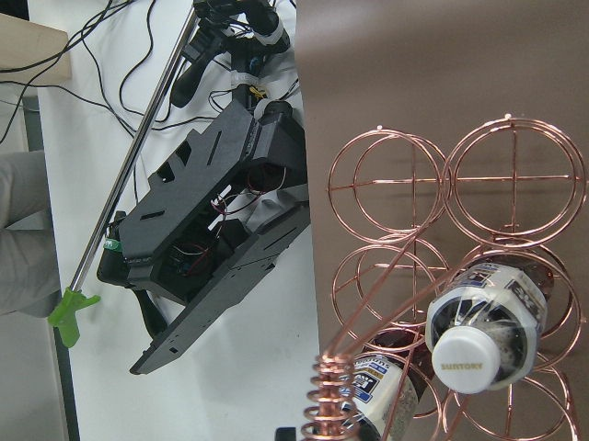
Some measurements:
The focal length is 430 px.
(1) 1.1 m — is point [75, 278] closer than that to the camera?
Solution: yes
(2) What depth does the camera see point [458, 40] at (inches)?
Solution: 16.0 in
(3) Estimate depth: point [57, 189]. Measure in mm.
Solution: 906 mm
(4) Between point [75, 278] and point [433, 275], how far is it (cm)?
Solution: 63.5 cm
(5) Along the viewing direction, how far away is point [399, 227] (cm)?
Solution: 45.1 cm
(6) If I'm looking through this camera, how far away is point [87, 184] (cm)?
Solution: 85.5 cm
